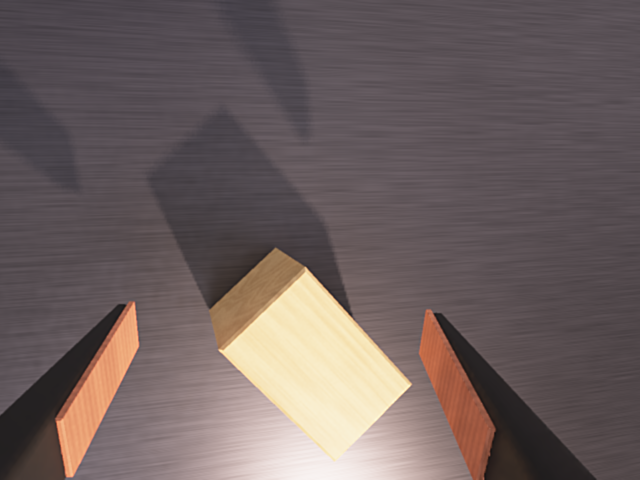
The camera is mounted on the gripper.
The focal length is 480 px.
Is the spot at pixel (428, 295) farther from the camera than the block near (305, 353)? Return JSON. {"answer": true}
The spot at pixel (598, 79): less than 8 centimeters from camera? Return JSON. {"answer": false}
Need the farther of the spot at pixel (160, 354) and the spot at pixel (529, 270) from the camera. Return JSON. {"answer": "spot at pixel (529, 270)"}
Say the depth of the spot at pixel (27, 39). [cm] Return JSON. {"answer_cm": 14.0}
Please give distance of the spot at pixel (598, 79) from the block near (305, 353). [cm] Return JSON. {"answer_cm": 16.3}
